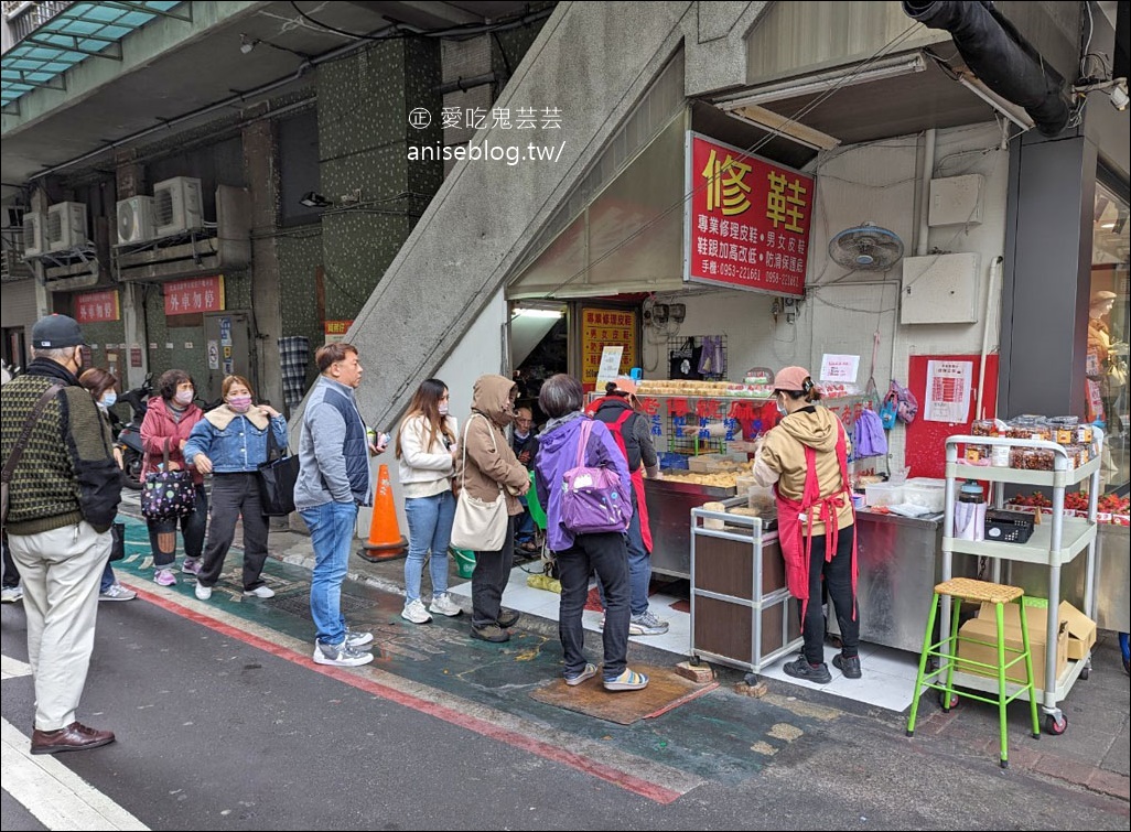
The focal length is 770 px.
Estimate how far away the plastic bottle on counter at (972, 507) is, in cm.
447.7
